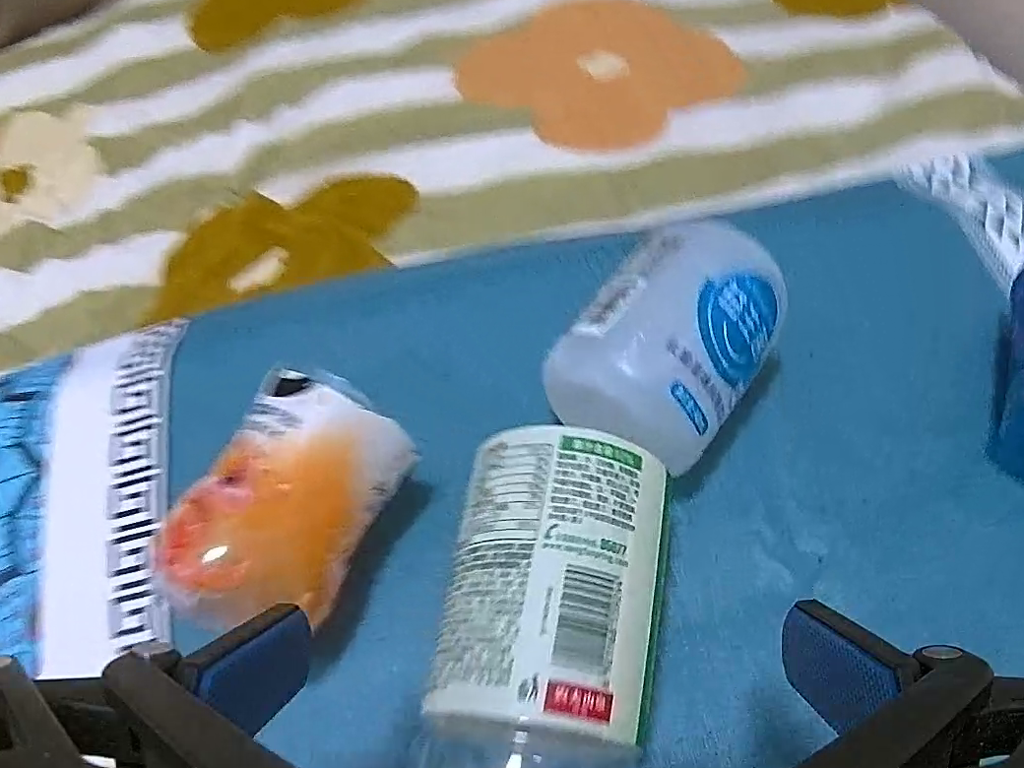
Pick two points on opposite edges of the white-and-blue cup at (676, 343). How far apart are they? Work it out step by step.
Physical size ≈ 5.7 cm
Opposite edges: (600, 289), (747, 393)
Size in the image = √((747 − 600)² + (393 − 289)²) = 180 px
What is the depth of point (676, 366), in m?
0.211
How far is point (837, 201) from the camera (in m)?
0.328
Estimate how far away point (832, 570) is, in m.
0.235
